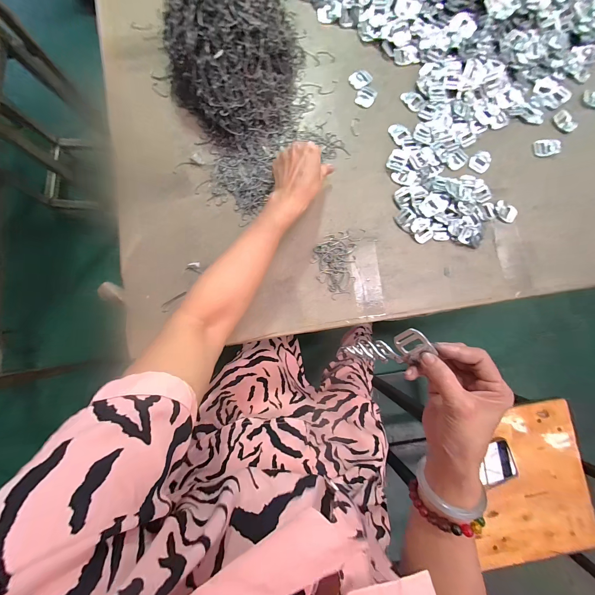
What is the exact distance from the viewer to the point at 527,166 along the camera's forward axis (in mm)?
463

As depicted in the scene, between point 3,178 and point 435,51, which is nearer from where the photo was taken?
point 435,51

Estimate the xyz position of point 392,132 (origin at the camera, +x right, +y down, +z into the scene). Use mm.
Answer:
(167, -289, 463)

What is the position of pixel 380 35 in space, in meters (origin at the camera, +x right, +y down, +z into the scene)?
(0.150, -0.473, 0.477)

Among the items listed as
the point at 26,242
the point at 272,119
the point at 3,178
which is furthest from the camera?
the point at 26,242

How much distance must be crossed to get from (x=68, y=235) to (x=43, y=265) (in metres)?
0.188

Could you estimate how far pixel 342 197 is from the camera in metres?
0.448

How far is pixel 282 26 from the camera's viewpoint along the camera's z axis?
0.405 metres

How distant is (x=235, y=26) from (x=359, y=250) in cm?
36.6

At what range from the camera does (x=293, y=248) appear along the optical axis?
17.26 inches

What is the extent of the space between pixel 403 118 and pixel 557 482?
0.814m

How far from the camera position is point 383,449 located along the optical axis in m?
0.510

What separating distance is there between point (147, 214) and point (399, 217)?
419 mm

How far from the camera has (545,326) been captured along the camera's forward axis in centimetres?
119.6

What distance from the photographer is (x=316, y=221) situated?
0.443 metres

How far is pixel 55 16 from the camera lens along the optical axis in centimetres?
139.2

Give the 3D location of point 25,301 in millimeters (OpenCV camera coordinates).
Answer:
(-1263, 20, 1222)

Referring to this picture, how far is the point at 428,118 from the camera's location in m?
0.463

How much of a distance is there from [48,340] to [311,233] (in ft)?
4.902

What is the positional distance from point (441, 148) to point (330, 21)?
1.035 feet

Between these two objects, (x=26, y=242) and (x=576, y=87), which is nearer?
(x=576, y=87)

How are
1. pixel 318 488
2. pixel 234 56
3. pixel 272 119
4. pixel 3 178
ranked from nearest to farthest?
pixel 318 488 → pixel 234 56 → pixel 272 119 → pixel 3 178
